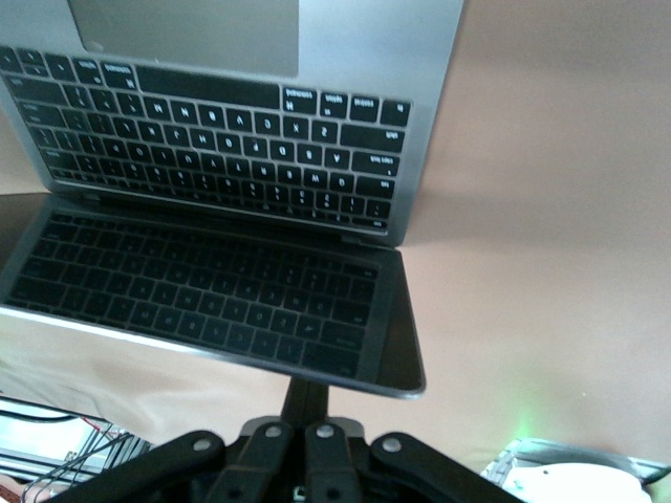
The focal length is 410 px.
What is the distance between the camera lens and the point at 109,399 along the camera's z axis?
25.43 inches

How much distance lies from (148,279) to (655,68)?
1.071ft

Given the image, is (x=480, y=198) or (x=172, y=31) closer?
(x=172, y=31)

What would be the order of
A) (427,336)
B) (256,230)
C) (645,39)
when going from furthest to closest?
(427,336) → (256,230) → (645,39)

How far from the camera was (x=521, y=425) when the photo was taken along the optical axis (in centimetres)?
50.1

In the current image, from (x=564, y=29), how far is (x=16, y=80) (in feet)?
1.12

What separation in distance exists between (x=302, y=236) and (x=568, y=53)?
0.21 m

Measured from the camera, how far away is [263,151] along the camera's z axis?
0.924 feet

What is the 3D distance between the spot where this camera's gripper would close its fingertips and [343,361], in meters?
0.07

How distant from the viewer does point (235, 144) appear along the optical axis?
28.1cm

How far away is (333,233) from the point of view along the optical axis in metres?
0.32

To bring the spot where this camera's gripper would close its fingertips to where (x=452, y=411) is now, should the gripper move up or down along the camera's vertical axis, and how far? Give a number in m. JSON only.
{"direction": "down", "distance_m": 0.137}

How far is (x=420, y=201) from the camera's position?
0.30 meters

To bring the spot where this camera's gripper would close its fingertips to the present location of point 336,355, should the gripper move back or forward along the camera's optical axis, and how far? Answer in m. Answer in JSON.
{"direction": "forward", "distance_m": 0.071}

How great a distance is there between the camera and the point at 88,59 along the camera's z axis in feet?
0.83

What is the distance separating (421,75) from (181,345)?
208 millimetres

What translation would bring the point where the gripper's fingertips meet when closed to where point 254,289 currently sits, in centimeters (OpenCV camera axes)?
(-4.5, -3.5, 10.9)

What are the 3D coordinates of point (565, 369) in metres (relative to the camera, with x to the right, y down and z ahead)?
(0.231, 0.118, 0.409)

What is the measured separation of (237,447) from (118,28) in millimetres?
247

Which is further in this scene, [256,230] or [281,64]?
[256,230]

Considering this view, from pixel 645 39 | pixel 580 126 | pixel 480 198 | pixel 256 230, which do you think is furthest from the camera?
pixel 256 230

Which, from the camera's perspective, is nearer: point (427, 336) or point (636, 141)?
point (636, 141)

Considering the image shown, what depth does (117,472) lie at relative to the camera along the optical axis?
98 mm

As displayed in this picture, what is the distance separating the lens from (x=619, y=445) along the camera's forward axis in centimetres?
49.6

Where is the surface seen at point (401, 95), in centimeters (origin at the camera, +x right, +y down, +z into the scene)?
(3.7, -9.4, 24.1)

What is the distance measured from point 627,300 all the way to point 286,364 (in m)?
0.29

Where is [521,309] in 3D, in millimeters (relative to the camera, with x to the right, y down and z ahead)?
(163, 50, 360)
